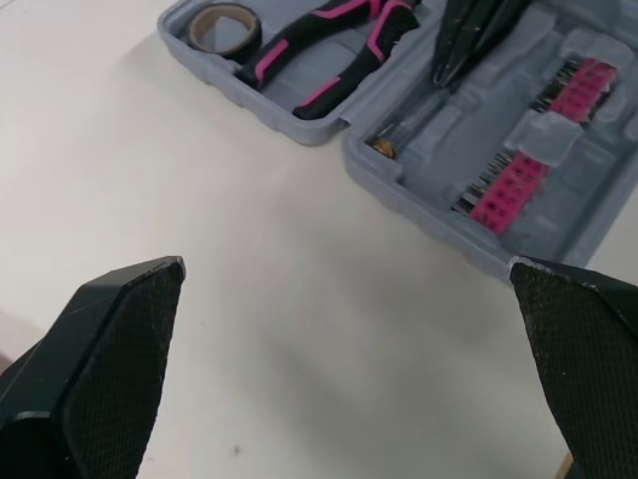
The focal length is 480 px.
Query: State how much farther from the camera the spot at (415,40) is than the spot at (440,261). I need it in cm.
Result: Around 3.7 centimeters
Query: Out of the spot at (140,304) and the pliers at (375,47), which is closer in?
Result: The spot at (140,304)
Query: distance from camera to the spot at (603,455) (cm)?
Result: Around 7.2 centimeters
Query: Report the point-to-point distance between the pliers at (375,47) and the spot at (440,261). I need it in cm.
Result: Around 12.2 centimeters
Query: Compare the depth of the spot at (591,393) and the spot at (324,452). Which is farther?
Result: The spot at (324,452)
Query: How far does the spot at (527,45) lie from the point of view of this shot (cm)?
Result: Around 26.4 centimeters
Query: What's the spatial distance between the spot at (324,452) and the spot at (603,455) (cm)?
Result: Around 13.4 centimeters
